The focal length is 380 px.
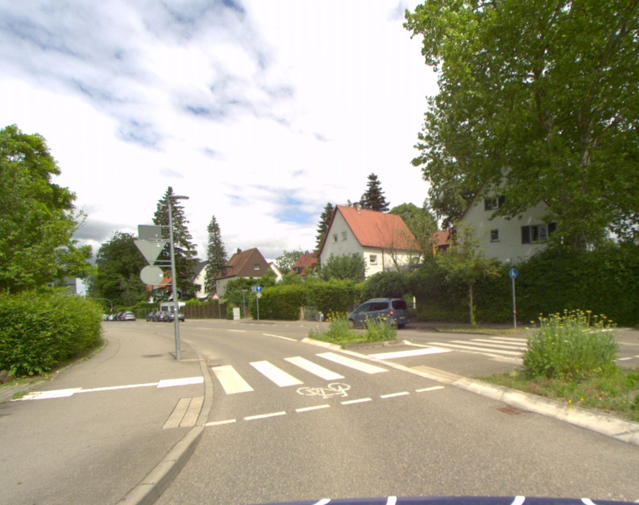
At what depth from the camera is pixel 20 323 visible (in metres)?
10.5

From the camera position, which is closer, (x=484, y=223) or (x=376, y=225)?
(x=484, y=223)

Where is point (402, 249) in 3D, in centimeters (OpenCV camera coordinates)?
(857, -37, 3747)

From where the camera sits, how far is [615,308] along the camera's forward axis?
45.6ft

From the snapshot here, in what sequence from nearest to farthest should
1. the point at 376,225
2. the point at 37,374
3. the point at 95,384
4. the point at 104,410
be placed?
the point at 104,410 → the point at 95,384 → the point at 37,374 → the point at 376,225

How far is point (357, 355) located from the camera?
11.4 m

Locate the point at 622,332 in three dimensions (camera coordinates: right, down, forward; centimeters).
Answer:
(1225, 309, 1296)

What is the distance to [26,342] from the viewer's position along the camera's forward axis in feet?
34.2

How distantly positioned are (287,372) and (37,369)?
607 cm

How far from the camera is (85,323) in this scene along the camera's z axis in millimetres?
15399

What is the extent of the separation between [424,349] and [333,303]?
18106 mm

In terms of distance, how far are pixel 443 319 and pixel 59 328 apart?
1740 cm

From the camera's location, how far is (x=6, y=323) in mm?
10382

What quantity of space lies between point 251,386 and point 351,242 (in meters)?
32.4

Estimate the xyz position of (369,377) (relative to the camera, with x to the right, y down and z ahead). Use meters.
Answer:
(1.18, 2.81, 8.25)

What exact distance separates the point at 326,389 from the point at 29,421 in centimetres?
487

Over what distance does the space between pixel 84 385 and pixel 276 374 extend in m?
4.39

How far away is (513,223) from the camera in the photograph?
26.6 metres

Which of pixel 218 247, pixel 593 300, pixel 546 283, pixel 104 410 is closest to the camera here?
pixel 104 410

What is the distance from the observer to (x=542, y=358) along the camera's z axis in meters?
5.55

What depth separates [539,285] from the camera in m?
16.3

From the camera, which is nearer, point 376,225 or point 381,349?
point 381,349

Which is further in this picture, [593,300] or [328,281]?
[328,281]
